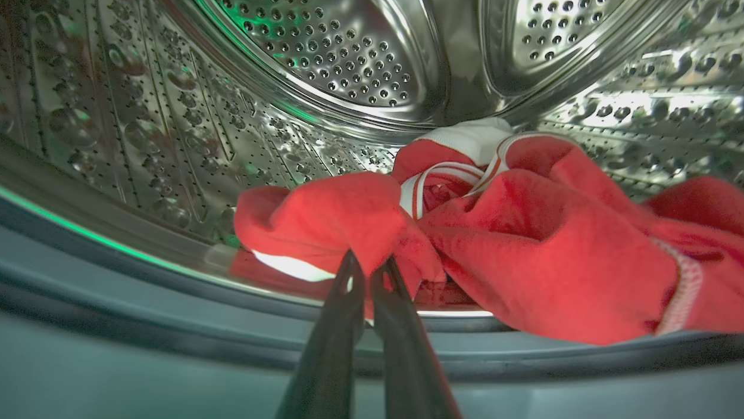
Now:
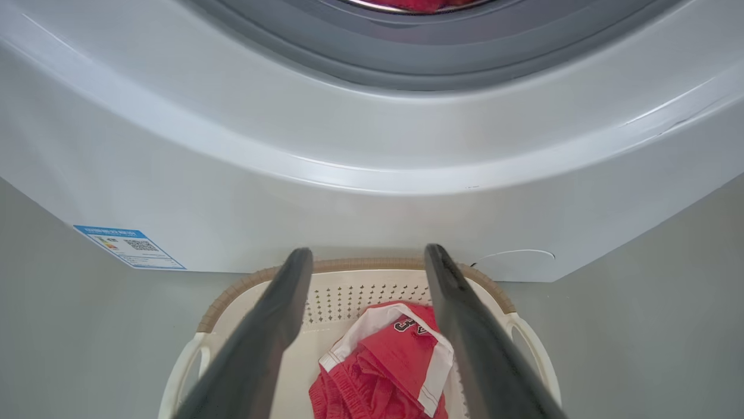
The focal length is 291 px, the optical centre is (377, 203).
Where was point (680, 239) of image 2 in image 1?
out of view
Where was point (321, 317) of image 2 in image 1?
out of view
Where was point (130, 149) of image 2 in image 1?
out of view
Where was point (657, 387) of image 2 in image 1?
out of view
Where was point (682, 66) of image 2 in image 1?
out of view
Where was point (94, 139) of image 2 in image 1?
out of view
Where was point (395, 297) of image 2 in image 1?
out of view
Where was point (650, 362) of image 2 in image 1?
out of view
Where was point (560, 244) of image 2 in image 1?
out of view
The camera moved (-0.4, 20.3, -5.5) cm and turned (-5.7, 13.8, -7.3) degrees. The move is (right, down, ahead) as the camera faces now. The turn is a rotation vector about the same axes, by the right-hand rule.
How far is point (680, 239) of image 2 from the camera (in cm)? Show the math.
Match in image 1: out of view, so can't triangulate
Estimated depth ~ 51.1 cm
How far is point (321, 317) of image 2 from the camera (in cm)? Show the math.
Match in image 1: out of view, so can't triangulate
Estimated depth ~ 34.9 cm
